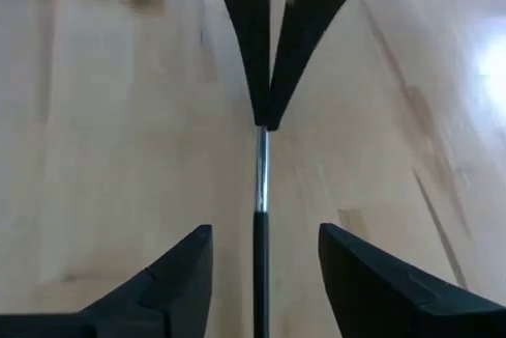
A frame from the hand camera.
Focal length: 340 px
Prompt: Distance of the dark handle from the gripper fingertips? Round it. Answer in a sentence.
Response: The gap between the jaw tips and the dark handle is about 4 cm.

Prompt: Distance of the silver ferrule from the gripper fingertips? Round it. Answer in a sentence.
Response: The gap between the jaw tips and the silver ferrule is about 7 cm.

